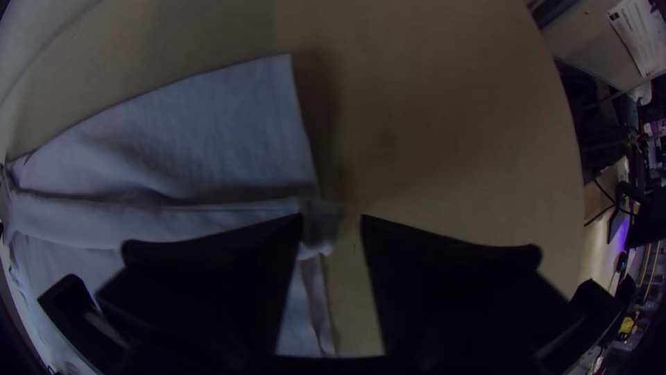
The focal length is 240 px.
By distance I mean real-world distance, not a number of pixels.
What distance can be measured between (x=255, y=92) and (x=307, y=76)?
35 millimetres

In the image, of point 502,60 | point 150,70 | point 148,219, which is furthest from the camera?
point 502,60

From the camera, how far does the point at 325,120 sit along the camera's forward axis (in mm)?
139

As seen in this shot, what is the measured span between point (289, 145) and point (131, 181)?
11.0 cm

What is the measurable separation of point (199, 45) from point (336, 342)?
22.2cm

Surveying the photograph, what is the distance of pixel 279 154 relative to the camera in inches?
4.95

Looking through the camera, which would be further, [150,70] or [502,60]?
[502,60]

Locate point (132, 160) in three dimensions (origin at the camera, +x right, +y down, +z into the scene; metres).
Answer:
(-0.130, 0.001, 0.115)

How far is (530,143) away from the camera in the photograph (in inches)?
6.09

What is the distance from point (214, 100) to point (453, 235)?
17.1 cm

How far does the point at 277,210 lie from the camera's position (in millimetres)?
106

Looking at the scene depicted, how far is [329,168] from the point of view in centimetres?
13.5

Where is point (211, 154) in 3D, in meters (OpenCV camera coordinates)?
(-0.068, -0.002, 0.124)

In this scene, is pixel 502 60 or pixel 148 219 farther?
pixel 502 60

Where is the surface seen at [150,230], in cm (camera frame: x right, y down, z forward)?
(-10.3, 4.1, 10.2)

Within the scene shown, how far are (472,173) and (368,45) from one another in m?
0.114

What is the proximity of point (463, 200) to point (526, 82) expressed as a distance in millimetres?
146

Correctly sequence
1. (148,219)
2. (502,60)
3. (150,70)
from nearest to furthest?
(148,219)
(150,70)
(502,60)

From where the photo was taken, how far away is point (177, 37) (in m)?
0.138

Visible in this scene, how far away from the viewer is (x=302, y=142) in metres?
0.126

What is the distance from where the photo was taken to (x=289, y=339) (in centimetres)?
11.4

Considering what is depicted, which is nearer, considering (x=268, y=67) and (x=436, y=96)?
(x=268, y=67)

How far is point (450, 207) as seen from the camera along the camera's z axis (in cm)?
13.9
